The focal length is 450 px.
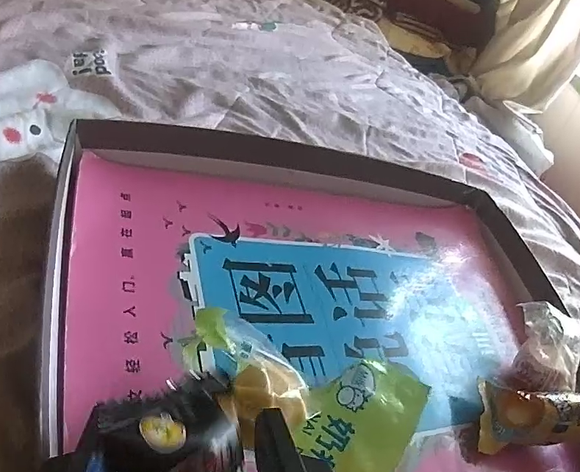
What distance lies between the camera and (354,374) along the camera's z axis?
156 millimetres

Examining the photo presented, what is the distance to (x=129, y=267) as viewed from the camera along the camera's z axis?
188mm

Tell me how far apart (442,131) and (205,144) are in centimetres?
39.1

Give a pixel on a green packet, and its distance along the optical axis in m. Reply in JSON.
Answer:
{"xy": [363, 425], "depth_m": 0.144}

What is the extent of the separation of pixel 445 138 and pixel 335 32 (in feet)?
1.35

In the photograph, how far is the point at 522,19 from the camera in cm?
145.4

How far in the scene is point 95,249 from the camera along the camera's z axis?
0.18 meters

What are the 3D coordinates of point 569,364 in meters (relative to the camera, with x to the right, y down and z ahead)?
(0.160, 0.062, 0.213)

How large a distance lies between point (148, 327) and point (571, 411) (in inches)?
8.42

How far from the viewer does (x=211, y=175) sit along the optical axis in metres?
0.26

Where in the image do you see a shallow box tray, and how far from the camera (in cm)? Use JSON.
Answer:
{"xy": [275, 161], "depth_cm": 27.0}

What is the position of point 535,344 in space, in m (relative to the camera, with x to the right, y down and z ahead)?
(0.140, 0.053, 0.222)

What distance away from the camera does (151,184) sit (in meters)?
0.23

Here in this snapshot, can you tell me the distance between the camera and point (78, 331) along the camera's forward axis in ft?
0.51

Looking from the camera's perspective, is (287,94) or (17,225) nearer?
(17,225)

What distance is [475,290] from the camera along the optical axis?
283mm

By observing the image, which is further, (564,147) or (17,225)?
(564,147)

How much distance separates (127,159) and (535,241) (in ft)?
1.21

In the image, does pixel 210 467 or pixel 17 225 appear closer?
pixel 210 467
